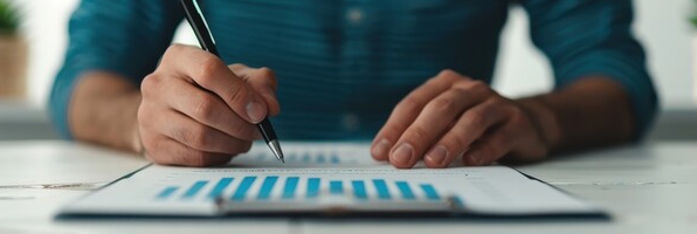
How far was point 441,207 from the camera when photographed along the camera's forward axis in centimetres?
42

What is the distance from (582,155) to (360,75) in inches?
13.3

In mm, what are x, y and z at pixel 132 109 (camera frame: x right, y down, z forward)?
(-211, -7, 909)

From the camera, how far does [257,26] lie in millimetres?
1139

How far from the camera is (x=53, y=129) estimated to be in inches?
80.4

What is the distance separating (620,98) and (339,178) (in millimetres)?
557

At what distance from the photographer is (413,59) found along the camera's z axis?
1.16 metres

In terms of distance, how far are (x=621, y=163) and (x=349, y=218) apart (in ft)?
1.46

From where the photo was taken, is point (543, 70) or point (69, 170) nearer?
point (69, 170)

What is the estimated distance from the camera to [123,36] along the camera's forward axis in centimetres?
110

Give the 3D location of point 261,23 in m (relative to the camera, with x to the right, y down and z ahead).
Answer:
(-0.11, -0.11, 1.14)

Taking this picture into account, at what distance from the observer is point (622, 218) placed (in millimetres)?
442

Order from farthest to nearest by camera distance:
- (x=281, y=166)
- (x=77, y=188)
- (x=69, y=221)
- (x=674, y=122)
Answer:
(x=674, y=122), (x=281, y=166), (x=77, y=188), (x=69, y=221)

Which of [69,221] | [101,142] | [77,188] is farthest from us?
[101,142]

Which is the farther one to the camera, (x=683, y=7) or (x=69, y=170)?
(x=683, y=7)

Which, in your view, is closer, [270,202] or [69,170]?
[270,202]

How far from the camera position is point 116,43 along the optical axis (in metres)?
1.10

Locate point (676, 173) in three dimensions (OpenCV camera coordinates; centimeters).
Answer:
(24, 4, 70)

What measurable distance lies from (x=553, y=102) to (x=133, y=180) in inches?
19.6

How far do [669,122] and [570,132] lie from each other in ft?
3.92

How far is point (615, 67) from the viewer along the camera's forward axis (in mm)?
1091

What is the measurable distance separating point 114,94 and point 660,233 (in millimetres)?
732

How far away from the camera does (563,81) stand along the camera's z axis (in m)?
1.15
